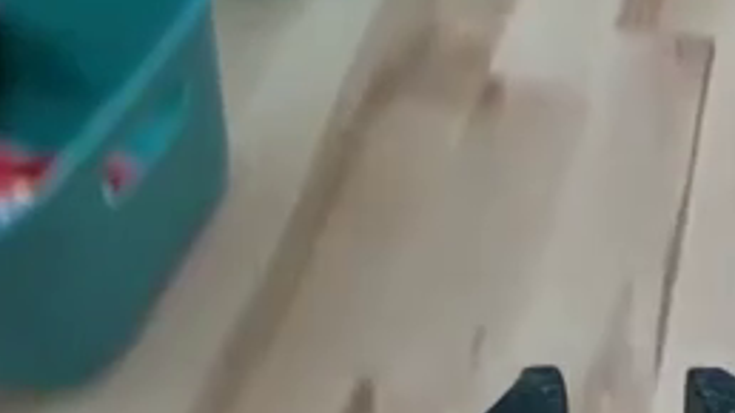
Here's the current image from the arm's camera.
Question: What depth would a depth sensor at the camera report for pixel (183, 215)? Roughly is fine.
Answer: 31 cm

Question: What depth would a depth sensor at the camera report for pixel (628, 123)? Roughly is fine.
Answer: 34 cm

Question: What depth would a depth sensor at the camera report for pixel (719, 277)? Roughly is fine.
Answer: 29 cm

